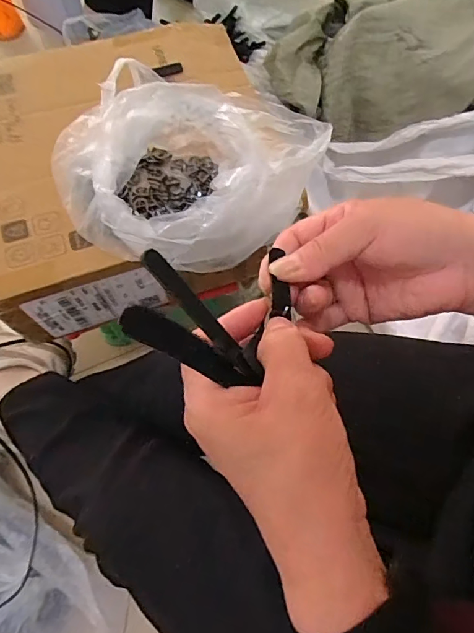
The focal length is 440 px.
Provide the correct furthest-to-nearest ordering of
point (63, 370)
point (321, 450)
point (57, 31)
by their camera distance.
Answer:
point (57, 31) → point (63, 370) → point (321, 450)

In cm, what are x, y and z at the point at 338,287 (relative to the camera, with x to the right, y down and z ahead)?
(6.5, -1.9, 27.4)

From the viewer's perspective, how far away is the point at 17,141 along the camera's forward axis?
56.5cm

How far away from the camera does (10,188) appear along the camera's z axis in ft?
1.775

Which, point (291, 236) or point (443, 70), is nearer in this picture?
point (291, 236)

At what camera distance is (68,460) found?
47.1 centimetres

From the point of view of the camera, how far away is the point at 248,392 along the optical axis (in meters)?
0.206

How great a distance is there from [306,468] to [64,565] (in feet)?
1.848

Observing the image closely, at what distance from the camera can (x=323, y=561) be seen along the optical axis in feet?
0.584

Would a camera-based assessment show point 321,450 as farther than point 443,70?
No

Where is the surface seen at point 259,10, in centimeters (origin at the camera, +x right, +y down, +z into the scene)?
(5.4, -70.7, 99.1)

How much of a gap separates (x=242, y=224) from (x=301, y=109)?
0.467 m

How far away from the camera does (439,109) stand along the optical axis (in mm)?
743

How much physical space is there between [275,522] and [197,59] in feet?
2.060

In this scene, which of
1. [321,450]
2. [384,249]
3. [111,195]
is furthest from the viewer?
[111,195]

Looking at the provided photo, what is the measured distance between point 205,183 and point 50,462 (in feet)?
1.144

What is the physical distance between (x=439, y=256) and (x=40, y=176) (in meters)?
0.484

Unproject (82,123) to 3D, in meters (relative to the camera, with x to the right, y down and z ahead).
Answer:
(-0.178, -0.227, 0.528)

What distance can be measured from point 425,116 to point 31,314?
712 mm

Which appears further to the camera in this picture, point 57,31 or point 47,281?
point 57,31

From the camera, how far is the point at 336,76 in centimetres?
76.5

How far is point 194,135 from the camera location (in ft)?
1.796

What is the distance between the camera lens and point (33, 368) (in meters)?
0.668
